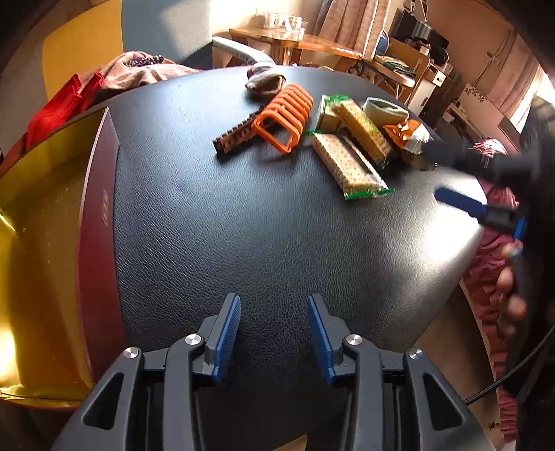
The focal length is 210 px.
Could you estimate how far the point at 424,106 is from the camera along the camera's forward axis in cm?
140.7

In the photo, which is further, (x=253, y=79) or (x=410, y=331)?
(x=253, y=79)

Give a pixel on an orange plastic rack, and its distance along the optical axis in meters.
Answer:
(284, 116), 0.203 meters

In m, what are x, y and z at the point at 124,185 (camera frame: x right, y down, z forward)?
(-0.146, -0.056, 0.168)

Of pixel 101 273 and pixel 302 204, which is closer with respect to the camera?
pixel 101 273

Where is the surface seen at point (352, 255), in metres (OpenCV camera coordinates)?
(0.066, 0.011, 0.168)

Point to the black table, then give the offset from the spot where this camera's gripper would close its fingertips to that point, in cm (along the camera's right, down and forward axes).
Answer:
(260, 226), offset (-0.9, -4.7, 3.7)

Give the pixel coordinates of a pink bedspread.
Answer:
[493, 271]

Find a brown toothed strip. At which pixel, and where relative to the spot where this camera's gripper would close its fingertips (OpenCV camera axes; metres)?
[236,135], offset (-0.037, -0.144, 0.068)

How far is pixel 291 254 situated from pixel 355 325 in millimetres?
73

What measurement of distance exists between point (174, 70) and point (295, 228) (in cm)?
53.8

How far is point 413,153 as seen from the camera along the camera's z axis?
0.670 feet

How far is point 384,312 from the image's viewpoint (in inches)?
5.82

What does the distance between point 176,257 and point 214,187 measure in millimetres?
71

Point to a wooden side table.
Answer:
[295,38]

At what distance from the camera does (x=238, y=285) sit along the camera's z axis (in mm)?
143

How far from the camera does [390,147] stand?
219 mm

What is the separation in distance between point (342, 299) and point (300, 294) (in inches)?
1.29

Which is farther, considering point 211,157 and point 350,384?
point 211,157

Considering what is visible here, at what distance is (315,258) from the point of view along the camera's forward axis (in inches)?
6.36

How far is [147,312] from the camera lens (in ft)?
0.403

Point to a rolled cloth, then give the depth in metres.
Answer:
(264, 82), 0.256 metres

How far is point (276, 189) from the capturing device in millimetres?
188
